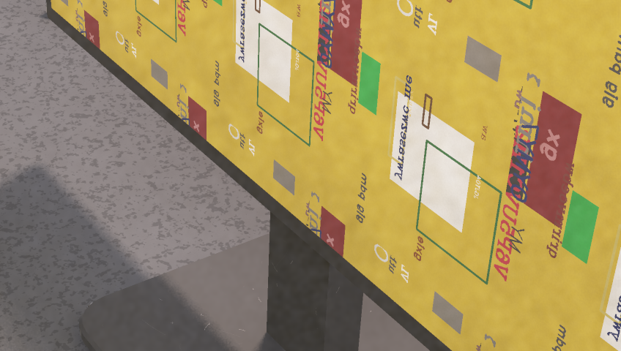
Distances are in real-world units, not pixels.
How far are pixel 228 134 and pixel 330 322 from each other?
0.116 metres

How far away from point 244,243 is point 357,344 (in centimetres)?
13.7

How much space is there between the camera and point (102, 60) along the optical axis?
77.6cm

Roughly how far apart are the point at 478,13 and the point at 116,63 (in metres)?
0.347

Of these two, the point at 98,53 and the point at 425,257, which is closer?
the point at 425,257

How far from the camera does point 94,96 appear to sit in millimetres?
961

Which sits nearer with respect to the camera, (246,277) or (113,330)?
(113,330)

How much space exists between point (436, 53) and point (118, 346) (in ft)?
0.994

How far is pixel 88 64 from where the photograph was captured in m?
1.003

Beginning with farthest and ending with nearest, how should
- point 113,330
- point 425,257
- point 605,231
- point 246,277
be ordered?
1. point 246,277
2. point 113,330
3. point 425,257
4. point 605,231

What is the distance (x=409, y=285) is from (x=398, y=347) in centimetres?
16.0

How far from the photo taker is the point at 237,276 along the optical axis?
30.06 inches

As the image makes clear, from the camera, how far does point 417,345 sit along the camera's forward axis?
2.353ft

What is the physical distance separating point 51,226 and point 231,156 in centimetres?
19.9

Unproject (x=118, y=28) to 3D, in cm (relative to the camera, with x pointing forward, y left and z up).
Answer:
(74.2, 11.7, 8.9)

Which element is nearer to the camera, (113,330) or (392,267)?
(392,267)

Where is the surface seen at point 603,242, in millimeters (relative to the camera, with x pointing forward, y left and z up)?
(448, -108, -25)

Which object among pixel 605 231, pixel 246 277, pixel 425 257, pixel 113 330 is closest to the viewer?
pixel 605 231

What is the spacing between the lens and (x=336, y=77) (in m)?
0.561

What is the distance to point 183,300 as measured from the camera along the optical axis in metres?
0.742

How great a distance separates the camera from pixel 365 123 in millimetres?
553

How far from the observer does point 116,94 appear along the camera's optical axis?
37.98 inches

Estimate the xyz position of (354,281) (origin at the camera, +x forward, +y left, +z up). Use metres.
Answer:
(0.604, -0.022, -0.053)
